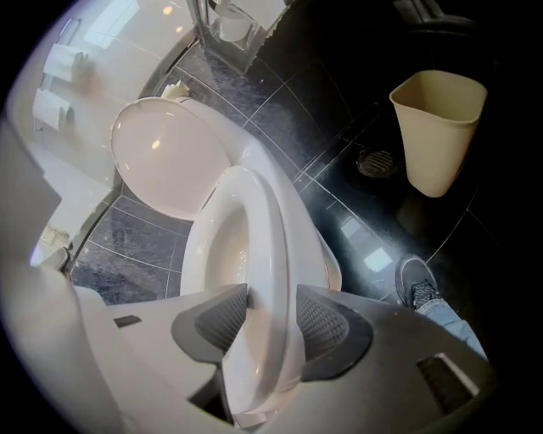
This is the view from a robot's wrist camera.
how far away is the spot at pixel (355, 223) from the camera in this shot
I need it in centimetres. 43 cm.
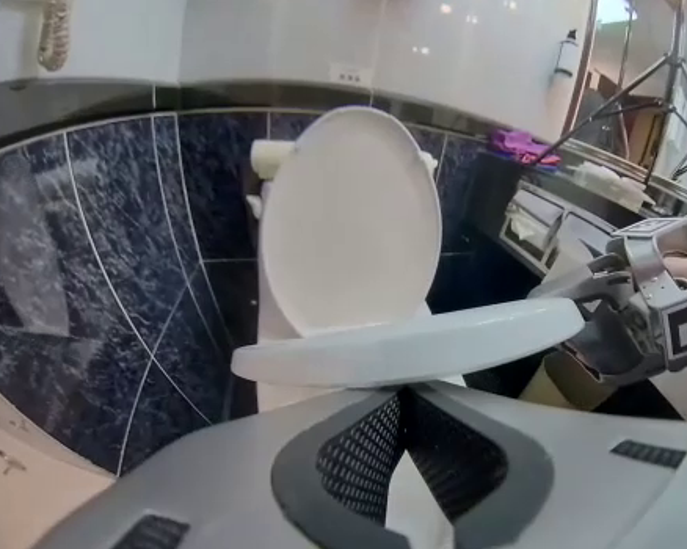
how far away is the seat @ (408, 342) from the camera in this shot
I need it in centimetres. 9 cm.
